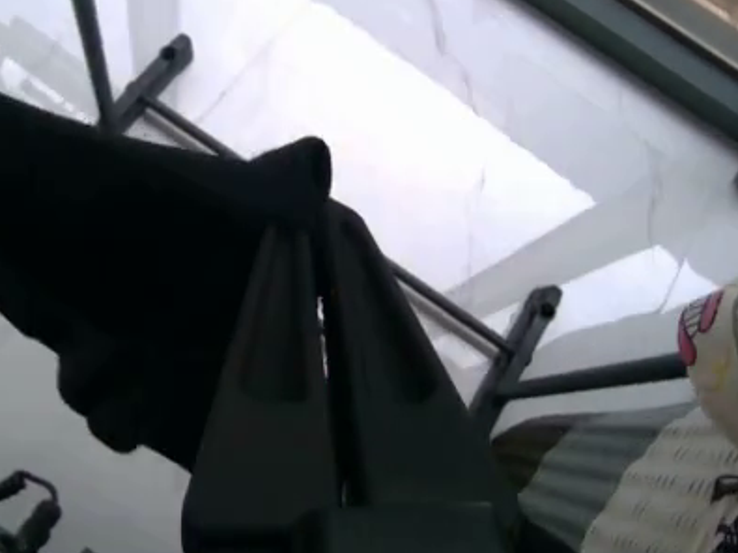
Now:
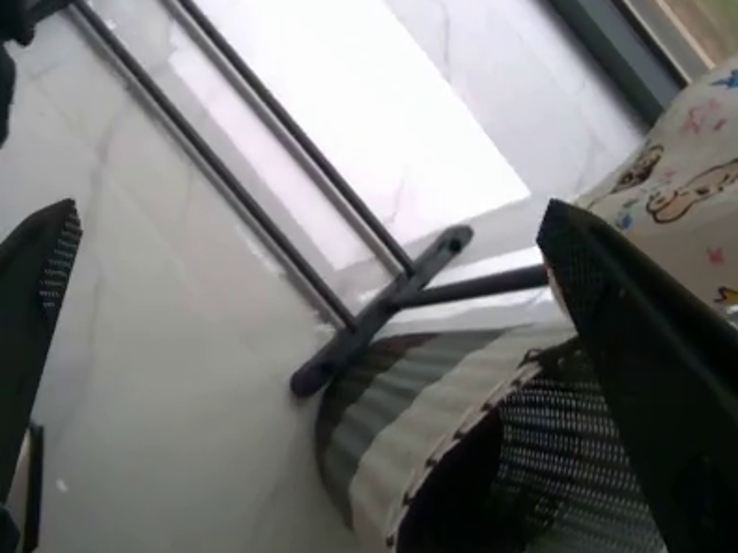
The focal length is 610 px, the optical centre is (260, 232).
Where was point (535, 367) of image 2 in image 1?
[736, 502]
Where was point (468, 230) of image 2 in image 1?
[555, 290]
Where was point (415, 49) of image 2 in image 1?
[442, 114]
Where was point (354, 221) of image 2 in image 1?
[433, 311]
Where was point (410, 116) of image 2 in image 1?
[457, 184]
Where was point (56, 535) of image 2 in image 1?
out of view
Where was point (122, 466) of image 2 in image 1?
out of view
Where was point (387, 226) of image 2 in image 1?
[469, 307]
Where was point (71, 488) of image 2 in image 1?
out of view
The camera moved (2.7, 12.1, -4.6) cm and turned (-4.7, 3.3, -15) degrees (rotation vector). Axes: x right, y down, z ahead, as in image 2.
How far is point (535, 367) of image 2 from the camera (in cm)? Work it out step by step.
Match in image 1: (736, 502)
Lens distortion: too large to triangulate
Depth ≈ 51.9 cm
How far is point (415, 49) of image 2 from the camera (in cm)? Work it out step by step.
Match in image 1: (442, 114)
Lens distortion: small
With the camera's turn undone = (442, 114) rotated by (4.7, -3.3, 15) degrees = (438, 111)
Disparity in y = 111 − 49 = 62 px
Pixels from centre = 111 − 232 = -121 px
Depth = (focal length × move down − pixels from centre × move ahead) ÷ disparity = (610 × 12.1 − (-121) × (-4.6)) ÷ 62 = (7381 − 556.6) ÷ 62 = 6824.4 ÷ 62 = 110.1 cm
